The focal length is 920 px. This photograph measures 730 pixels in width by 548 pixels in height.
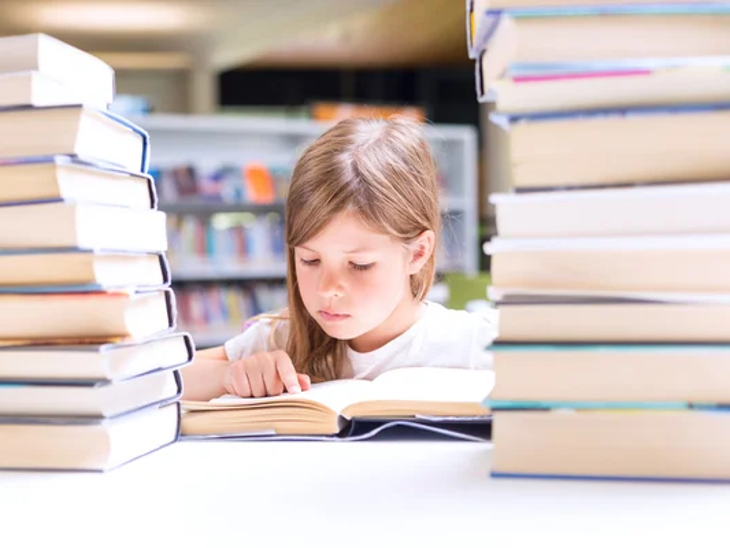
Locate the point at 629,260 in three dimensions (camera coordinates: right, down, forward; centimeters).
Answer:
(18, -1, 64)

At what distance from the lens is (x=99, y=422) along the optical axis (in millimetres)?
713

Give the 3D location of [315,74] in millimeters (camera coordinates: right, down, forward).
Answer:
(-577, -2330, 10759)

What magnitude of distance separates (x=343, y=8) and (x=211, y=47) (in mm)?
1812

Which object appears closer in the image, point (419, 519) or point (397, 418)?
point (419, 519)

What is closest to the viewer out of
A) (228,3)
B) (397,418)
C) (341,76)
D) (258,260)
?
(397,418)

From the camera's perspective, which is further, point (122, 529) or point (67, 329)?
point (67, 329)

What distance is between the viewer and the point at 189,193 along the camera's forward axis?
4836 mm

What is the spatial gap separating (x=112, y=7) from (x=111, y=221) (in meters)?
6.12

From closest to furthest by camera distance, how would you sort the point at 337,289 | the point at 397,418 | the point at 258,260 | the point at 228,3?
1. the point at 397,418
2. the point at 337,289
3. the point at 258,260
4. the point at 228,3

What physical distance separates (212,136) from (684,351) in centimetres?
466

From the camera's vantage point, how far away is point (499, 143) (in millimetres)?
8861

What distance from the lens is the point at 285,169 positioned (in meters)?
5.05

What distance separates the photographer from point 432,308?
5.46 feet

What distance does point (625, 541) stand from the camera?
0.54 meters

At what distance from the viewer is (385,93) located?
35.3 feet

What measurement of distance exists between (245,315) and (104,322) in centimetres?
422

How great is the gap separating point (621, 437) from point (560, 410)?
45mm

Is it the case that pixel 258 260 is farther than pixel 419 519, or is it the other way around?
pixel 258 260

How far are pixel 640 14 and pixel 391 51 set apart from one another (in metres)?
9.72

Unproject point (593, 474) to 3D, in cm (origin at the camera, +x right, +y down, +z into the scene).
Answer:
(16, 14, 66)

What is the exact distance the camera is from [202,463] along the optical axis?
2.48ft

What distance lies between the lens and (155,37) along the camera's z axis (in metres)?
7.46
